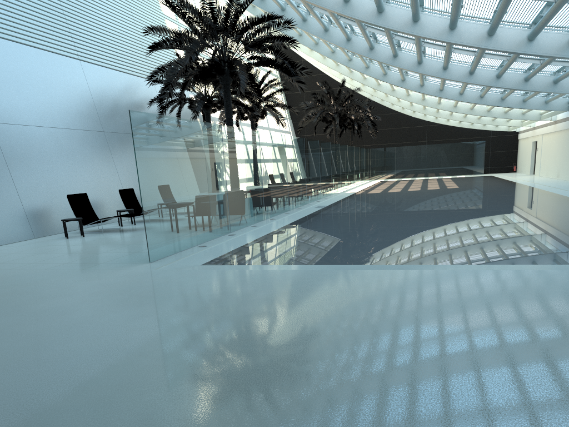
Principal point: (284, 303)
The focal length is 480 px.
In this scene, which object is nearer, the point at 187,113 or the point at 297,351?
the point at 297,351

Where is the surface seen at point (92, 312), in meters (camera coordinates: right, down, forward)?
(-2.34, 0.10, 5.89)

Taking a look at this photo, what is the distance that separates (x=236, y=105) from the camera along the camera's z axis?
20517mm

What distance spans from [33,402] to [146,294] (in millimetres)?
3164

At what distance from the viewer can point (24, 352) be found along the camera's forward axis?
4.63 metres

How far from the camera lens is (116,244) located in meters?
11.6

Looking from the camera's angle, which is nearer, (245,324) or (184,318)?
(245,324)

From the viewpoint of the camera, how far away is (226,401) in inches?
134

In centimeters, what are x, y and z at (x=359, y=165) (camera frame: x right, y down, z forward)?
(545, -1005, 3535)

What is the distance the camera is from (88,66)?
701 inches

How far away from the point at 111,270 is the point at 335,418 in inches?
255

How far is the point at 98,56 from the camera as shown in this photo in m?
18.5

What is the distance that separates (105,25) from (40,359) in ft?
64.0

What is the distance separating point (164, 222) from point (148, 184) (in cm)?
84

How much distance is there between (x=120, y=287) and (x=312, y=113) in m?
28.4

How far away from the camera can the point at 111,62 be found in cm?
1921

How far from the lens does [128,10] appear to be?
69.6 ft

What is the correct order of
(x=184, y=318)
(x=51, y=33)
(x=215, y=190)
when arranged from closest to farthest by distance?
(x=184, y=318) < (x=215, y=190) < (x=51, y=33)

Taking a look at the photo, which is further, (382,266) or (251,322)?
(382,266)

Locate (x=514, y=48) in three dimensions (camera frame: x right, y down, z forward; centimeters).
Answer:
(576, -639, 1212)

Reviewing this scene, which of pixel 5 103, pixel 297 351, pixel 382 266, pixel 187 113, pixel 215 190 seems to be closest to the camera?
pixel 297 351

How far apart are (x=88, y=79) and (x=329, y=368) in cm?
1793

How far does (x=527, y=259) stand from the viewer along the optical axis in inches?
296
